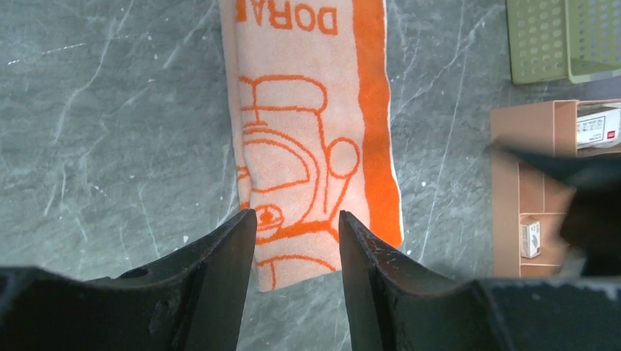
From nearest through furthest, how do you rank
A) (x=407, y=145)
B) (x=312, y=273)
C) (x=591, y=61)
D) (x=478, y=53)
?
(x=312, y=273) → (x=407, y=145) → (x=478, y=53) → (x=591, y=61)

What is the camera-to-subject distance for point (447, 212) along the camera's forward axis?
1.504 ft

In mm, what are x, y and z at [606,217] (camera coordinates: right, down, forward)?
(190, 26, 200)

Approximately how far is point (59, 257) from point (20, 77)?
13.8 centimetres

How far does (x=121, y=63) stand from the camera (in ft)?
0.848

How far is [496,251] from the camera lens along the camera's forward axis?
0.512m

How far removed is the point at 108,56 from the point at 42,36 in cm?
4.3

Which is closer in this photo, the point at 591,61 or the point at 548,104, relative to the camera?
the point at 548,104

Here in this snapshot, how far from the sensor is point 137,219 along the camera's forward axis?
0.887 ft

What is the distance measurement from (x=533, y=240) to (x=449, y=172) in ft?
0.627

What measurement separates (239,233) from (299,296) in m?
0.262

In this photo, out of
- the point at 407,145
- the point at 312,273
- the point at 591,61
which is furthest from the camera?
the point at 591,61

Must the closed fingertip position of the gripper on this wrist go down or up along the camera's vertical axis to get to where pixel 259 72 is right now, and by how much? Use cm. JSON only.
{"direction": "up", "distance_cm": 11.3}

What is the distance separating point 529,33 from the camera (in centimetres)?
47.7

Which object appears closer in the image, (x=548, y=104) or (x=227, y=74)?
(x=227, y=74)

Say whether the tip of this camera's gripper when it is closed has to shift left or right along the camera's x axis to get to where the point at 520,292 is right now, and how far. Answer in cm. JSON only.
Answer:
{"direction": "right", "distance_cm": 2.8}

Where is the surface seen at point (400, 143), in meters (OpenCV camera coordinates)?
(0.117, -0.044, 0.407)

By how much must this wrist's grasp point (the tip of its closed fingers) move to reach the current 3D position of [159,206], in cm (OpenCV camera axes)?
(-12.7, 0.8, 12.9)

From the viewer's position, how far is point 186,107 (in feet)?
0.931

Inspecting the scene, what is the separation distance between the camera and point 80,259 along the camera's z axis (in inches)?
9.94

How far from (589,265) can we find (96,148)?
0.372 metres

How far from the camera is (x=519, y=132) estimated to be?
1.504 feet

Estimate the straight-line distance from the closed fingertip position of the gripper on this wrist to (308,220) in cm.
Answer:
17.4

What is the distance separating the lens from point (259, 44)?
0.944 feet

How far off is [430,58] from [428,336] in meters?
0.446

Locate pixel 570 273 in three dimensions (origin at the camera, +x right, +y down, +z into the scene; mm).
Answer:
(178, 66, 214)
